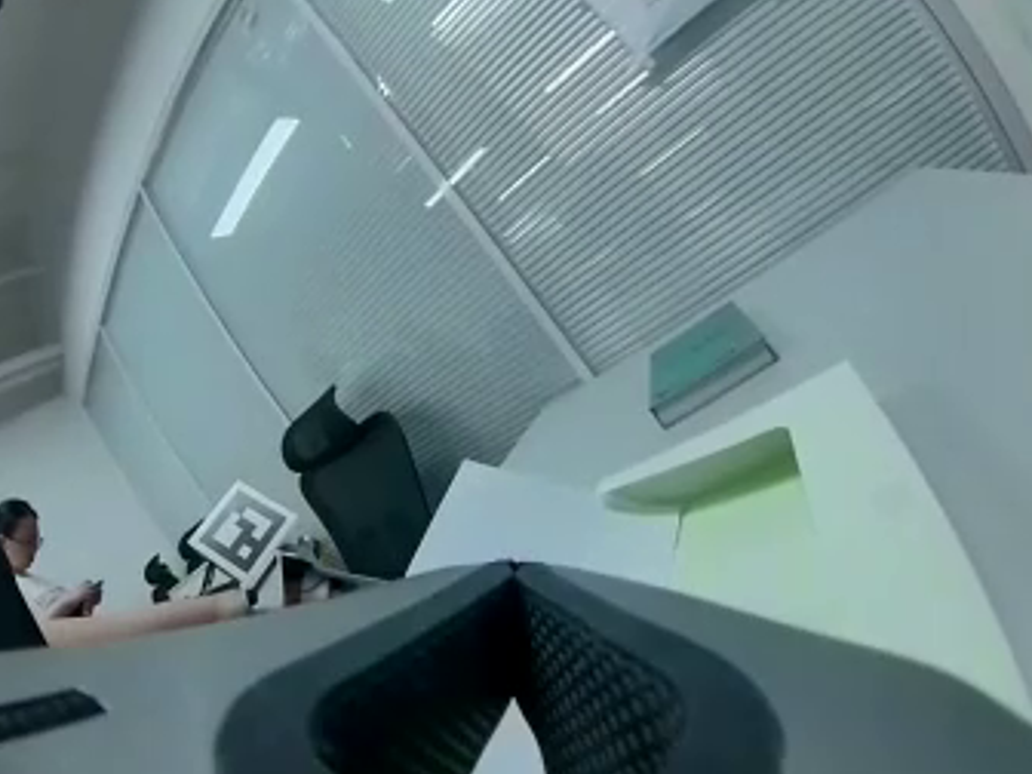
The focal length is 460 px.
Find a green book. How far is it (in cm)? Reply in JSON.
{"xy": [720, 351], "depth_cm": 59.8}
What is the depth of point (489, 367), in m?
1.280
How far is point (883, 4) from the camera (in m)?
0.683
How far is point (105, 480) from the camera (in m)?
2.664
